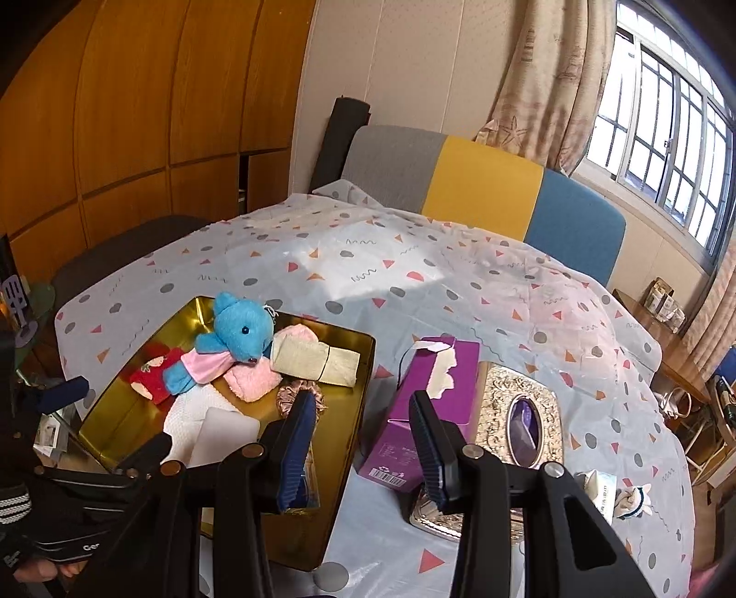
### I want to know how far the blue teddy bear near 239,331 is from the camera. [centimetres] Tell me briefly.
Somewhere near 27.6 cm.

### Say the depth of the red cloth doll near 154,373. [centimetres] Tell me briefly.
I'd say 26.4 cm.

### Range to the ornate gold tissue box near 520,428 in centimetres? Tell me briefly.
The ornate gold tissue box near 520,428 sits about 21.7 cm away.

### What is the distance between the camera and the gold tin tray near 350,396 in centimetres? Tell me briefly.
It's about 33.9 cm away.

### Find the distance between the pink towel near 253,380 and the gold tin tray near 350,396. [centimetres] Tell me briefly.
I'd say 11.9 cm.

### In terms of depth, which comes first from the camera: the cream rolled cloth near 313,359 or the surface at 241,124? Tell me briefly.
The cream rolled cloth near 313,359, it seems.

